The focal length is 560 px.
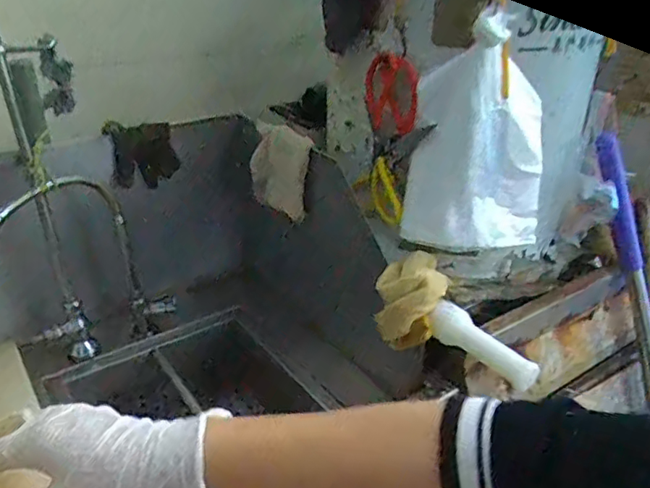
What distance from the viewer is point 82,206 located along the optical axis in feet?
2.999

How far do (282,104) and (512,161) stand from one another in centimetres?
55.1

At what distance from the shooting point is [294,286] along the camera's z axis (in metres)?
1.030

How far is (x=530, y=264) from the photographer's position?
2.944 ft

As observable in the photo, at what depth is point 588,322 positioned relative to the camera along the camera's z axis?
0.916 meters

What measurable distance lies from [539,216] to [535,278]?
0.159 metres

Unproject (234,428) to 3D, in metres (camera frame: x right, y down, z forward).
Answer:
(-0.055, 0.111, 0.336)

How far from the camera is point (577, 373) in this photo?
0.909 m

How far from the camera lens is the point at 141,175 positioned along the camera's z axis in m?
1.003

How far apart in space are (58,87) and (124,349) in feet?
1.441

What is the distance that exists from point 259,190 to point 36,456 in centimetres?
69.3

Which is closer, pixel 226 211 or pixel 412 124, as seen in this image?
pixel 412 124

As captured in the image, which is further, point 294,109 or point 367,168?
point 294,109

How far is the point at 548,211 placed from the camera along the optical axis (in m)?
0.819

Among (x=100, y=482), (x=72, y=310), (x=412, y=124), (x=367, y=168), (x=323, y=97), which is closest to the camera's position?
(x=100, y=482)

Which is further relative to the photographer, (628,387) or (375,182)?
(628,387)

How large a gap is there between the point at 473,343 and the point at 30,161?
2.155 ft

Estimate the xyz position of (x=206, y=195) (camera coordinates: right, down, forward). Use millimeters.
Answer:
(-221, -91, 1044)

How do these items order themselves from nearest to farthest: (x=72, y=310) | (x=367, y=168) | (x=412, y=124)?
(x=412, y=124) → (x=367, y=168) → (x=72, y=310)

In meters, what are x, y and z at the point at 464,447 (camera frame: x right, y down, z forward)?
(0.073, 0.106, 0.293)

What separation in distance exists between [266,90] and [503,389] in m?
0.740

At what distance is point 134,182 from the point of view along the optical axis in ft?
3.351

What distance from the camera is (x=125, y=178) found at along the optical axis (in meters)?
0.992
